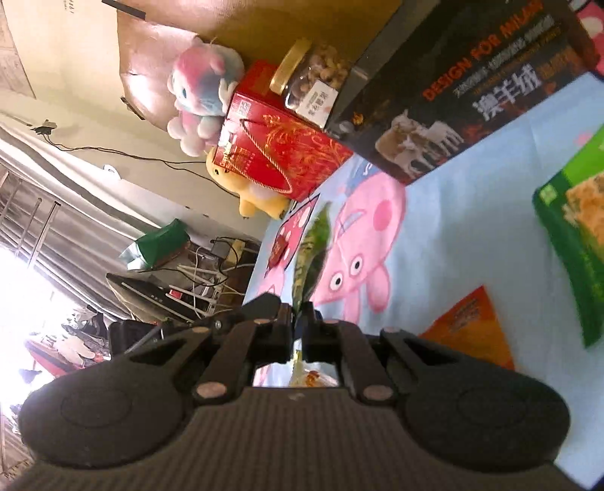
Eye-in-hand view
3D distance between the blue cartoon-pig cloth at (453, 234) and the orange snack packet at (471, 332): 0.062 m
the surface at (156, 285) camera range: 0.855 m
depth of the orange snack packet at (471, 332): 0.110 m
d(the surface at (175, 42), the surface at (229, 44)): 0.120 m
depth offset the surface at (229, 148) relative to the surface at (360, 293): 0.244 m
